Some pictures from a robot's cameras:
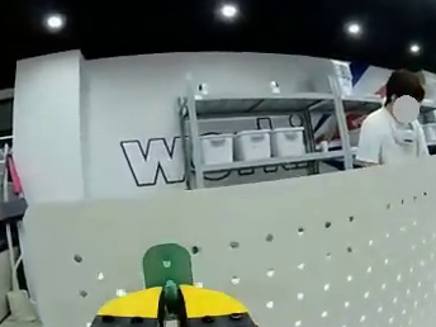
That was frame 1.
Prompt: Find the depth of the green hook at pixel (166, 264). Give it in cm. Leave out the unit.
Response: 12

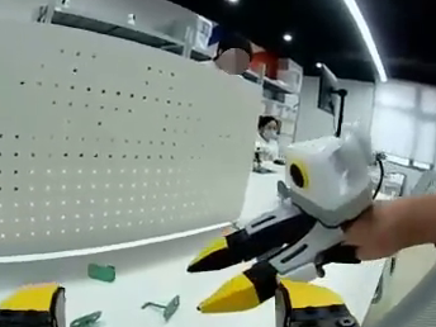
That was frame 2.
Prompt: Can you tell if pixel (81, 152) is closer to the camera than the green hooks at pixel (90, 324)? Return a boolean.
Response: False

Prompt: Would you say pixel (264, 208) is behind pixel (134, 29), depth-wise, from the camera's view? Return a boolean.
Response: False

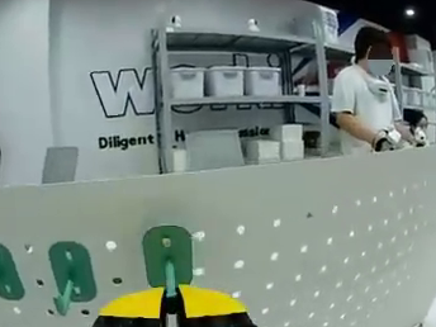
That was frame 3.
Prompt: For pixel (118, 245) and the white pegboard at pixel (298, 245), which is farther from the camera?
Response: white pegboard at pixel (298, 245)

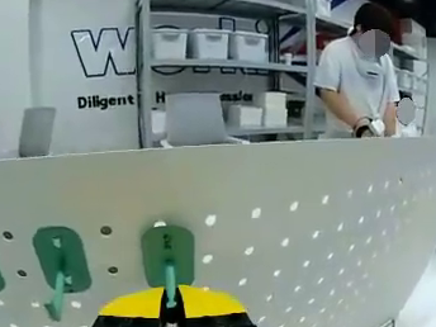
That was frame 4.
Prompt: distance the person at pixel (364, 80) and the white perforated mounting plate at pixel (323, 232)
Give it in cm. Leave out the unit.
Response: 139

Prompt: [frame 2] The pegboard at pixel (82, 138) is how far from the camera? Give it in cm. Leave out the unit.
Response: 37

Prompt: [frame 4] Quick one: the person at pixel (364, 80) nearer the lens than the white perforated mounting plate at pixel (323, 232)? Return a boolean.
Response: False

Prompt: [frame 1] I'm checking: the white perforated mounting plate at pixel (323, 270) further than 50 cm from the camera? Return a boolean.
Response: False

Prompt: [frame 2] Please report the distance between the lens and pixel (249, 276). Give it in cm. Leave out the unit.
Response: 20

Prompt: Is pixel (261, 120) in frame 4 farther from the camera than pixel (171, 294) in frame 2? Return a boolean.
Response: True

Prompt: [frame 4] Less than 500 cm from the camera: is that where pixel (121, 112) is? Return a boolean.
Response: True

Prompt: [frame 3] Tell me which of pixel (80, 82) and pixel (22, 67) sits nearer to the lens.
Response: pixel (22, 67)

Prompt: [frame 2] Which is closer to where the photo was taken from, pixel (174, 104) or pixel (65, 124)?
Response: pixel (65, 124)

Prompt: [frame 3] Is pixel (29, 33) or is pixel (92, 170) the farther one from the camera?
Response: pixel (92, 170)

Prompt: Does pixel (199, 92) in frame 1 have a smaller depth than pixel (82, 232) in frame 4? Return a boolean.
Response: False

